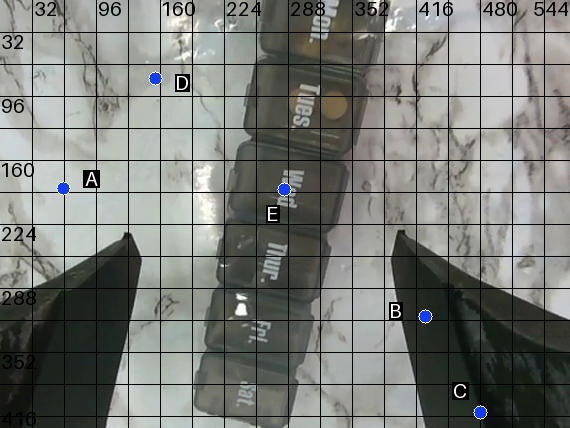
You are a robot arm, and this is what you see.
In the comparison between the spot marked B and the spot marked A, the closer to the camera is the spot marked B.
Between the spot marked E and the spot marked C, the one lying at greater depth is the spot marked E.
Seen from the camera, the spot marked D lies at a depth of 18.8 cm.
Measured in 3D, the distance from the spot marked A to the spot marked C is 18.0 cm.
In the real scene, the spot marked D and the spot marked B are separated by 13.4 cm, point to point.
